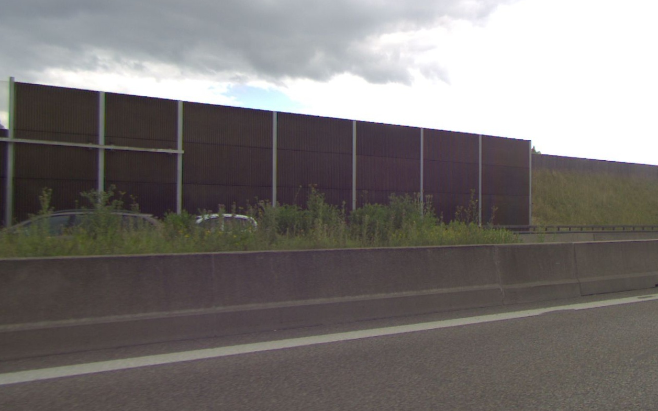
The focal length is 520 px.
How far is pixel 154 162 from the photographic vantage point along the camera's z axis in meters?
25.7

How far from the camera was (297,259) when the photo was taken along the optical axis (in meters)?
6.48

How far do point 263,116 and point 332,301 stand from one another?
74.6 feet

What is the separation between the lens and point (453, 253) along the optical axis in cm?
767

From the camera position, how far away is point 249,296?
6.15 meters

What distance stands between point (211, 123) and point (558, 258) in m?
21.4

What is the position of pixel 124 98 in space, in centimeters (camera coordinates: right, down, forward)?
(-964, -490, 2515)

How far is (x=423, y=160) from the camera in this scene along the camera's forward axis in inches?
1304

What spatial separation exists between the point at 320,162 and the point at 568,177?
35196 mm

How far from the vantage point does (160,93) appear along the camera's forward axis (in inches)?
1017

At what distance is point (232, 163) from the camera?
90.1 ft

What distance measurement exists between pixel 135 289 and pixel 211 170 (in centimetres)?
2194

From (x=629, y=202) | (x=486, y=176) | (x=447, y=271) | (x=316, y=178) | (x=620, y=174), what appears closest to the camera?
(x=447, y=271)

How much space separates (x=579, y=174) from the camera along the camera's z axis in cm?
5543

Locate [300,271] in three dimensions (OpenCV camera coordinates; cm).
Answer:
(-35, 80, 653)

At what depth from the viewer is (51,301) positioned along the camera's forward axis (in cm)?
529

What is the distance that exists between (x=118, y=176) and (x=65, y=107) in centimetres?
365

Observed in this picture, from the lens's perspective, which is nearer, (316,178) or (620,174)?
(316,178)

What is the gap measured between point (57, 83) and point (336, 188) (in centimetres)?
1470

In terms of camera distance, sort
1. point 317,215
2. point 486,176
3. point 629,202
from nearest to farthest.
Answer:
point 317,215
point 486,176
point 629,202

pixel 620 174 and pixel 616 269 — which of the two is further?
pixel 620 174

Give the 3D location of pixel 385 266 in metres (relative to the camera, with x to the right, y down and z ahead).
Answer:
(0.78, 0.81, 7.11)
